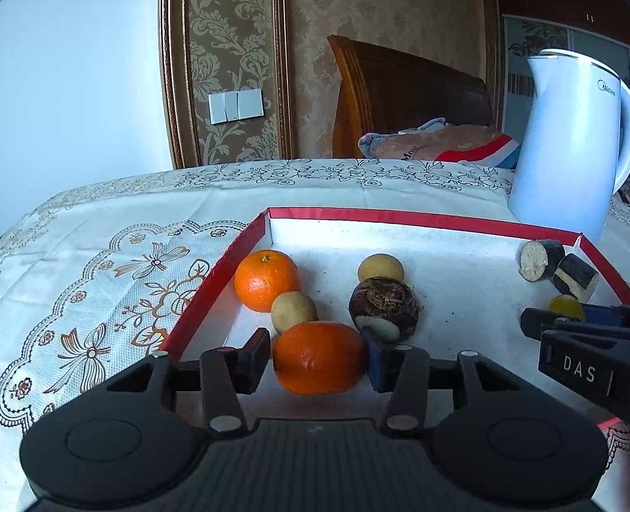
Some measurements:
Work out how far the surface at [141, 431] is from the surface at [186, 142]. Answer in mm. Estimated: 834 mm.
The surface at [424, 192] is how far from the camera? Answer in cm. The surface at [424, 192] sits about 38.3 cm away.
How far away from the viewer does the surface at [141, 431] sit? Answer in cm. Roughly 4.9 cm from the viewpoint.
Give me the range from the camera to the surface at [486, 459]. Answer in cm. Roughly 4.2 cm.
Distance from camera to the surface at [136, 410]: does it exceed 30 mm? Yes
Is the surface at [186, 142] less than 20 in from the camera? No
